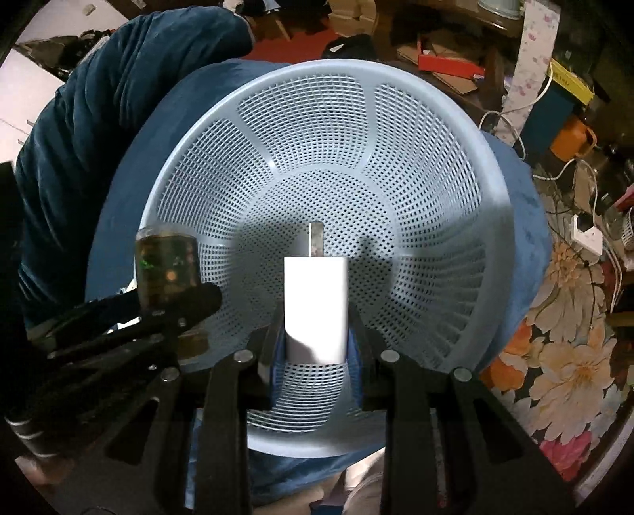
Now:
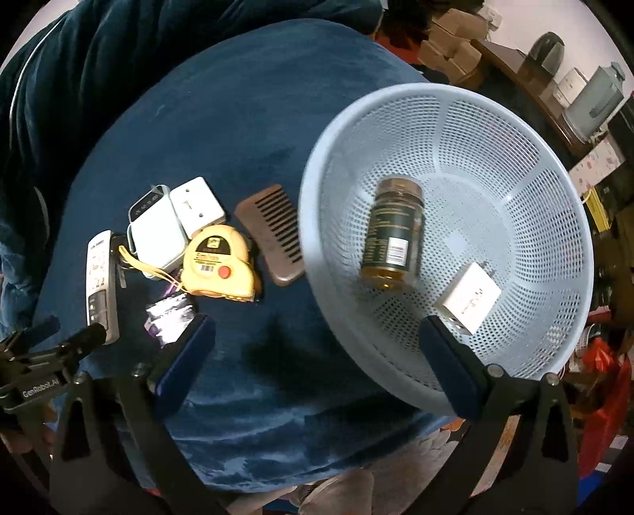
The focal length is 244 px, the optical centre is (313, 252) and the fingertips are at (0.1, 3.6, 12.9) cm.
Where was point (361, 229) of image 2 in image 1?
[222, 273]
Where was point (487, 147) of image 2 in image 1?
[307, 117]
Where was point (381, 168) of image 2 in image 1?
[221, 209]
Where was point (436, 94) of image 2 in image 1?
[218, 115]
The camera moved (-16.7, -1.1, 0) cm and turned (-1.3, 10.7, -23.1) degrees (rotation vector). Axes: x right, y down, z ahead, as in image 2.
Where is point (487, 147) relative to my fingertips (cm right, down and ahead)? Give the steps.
In image 1: (307, 117)
Lens distortion: too large to triangulate
Depth ≈ 18.2 cm
Right of the camera ≈ 17.6 cm
Down from the camera ≈ -10.7 cm
From the fingertips = (right, down, depth) − fingertips = (17.6, -10.7, 18.2) − (0.1, 3.6, 12.9) = (17.5, -14.3, 5.3) cm
Between the fingers? no
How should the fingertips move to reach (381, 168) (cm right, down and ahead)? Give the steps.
In image 1: (221, 209)
Lens distortion: small
Without the rotation = (221, 209) rotated by (1.3, -10.7, 23.1) degrees = (194, 154)
Disparity in x = 194 − 381 = -187 px
Pixels from centre = 194 − 313 = -119 px
Depth = (focal length × move right − pixels from centre × move ahead) / disparity = (244 × (-16.7) − (-119) × 0) / (-187) = (-4074.8 − 0) / (-187) = -4074.8 / (-187) = 21.8 cm
Right of the camera ≈ 6.6 cm
Down from the camera ≈ -8.1 cm
From the fingertips = (right, down, depth) − fingertips = (6.6, -8.1, 21.8) − (0.1, 3.6, 12.9) = (6.5, -11.7, 8.9) cm
Between the fingers? no
